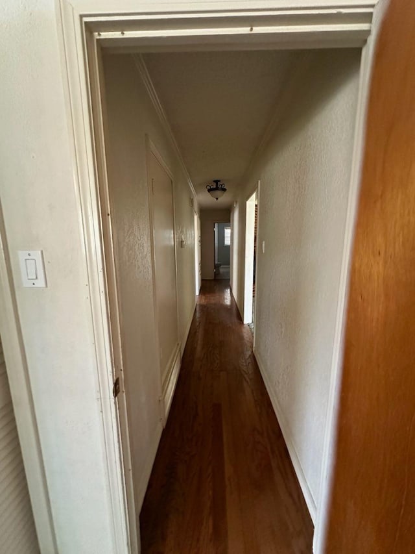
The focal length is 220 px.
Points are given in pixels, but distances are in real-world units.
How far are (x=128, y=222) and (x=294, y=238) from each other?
3.30ft

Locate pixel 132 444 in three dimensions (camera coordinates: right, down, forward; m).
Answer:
(-0.36, 0.81, 1.08)

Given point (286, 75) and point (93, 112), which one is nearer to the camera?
point (93, 112)

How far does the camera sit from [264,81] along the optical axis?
1.38m

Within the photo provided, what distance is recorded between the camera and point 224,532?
3.56 ft

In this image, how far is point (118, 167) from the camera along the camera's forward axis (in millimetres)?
977

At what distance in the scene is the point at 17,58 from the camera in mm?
625

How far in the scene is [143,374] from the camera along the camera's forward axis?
4.25 ft

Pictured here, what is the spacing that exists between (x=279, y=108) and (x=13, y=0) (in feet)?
5.07

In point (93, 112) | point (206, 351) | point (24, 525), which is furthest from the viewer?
point (206, 351)

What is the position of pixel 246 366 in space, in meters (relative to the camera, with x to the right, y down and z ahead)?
(0.44, 1.01, 2.50)

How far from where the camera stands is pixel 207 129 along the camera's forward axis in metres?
2.01

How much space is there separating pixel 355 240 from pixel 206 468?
1542 mm

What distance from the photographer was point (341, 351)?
2.62 feet

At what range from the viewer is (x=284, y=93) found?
1.46 metres

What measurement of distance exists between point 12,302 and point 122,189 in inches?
24.3

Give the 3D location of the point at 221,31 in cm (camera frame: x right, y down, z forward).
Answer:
(4, -69, 63)

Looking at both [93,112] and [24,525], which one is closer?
[93,112]

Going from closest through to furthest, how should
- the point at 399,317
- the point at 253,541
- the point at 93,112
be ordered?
the point at 399,317, the point at 93,112, the point at 253,541

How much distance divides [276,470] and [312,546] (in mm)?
362

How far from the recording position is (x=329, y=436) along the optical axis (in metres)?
0.88

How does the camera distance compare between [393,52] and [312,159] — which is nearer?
[393,52]

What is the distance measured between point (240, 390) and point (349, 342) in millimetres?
1613
